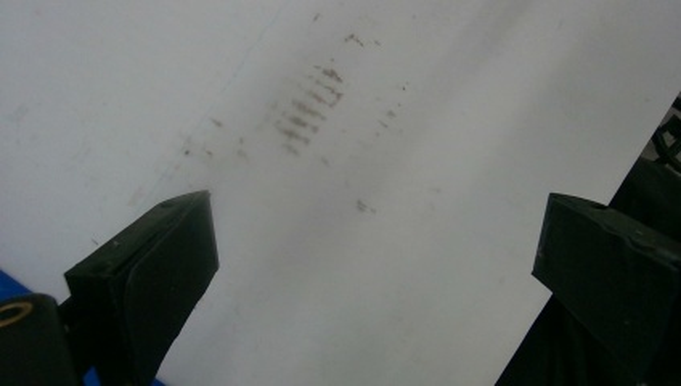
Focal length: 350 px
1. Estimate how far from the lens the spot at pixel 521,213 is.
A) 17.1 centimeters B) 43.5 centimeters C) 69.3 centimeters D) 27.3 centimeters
D) 27.3 centimeters
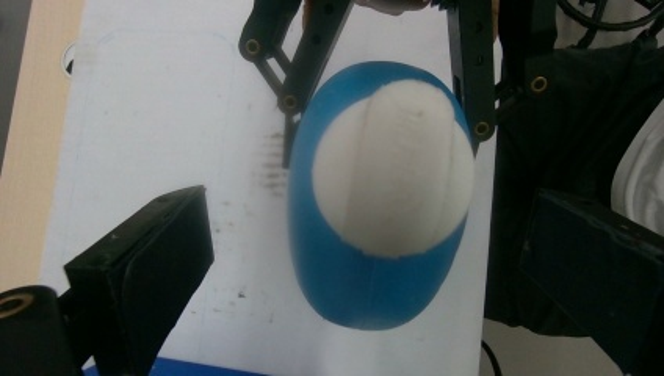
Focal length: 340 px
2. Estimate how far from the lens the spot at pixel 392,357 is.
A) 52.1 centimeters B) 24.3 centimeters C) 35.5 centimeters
C) 35.5 centimeters
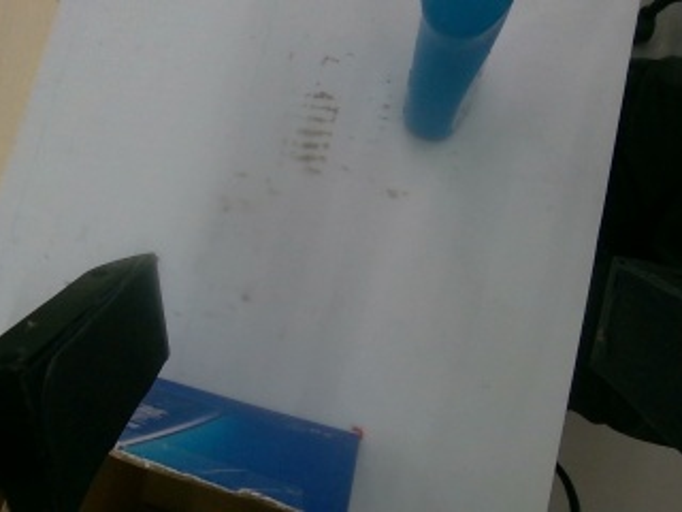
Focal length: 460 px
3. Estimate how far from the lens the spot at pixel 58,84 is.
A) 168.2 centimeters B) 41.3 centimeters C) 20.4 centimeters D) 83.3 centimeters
B) 41.3 centimeters
